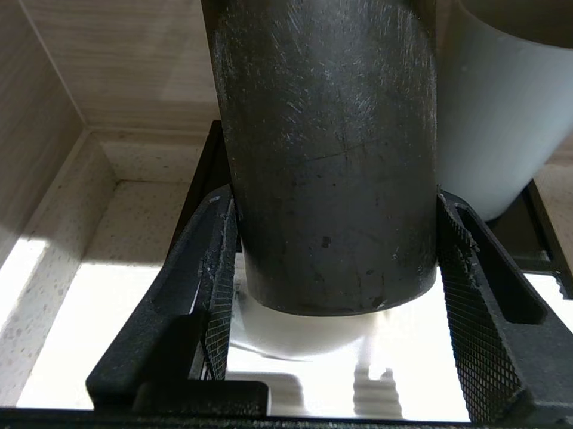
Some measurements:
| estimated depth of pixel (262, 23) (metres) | 0.083 |
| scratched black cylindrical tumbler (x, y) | (331, 149) |
